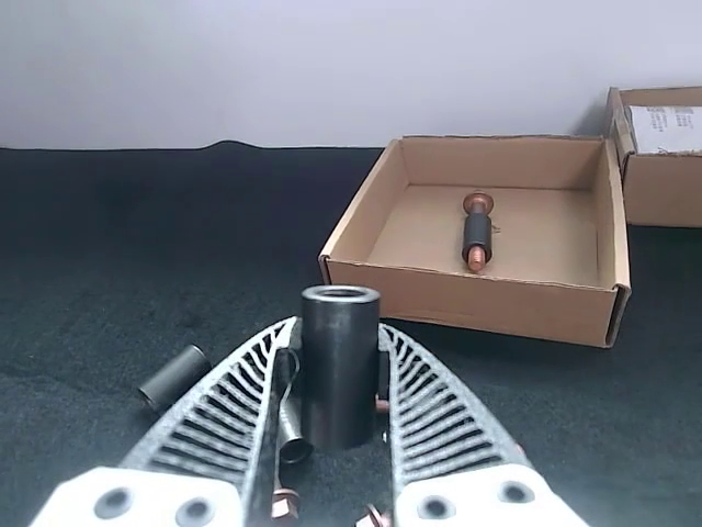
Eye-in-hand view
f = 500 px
> does the point at 438,390 exceed 2 inches in distance from the camera
yes
> Who's closer to the camera, the sleeve near 341,372 or the point at 629,412?
The sleeve near 341,372 is closest.
> Find which of the point at 90,194 and the point at 477,32 lies farther from the camera.
Probably the point at 90,194.
> Which is the more faraway one, the point at 230,171 or the point at 438,56?
The point at 230,171 is farther.
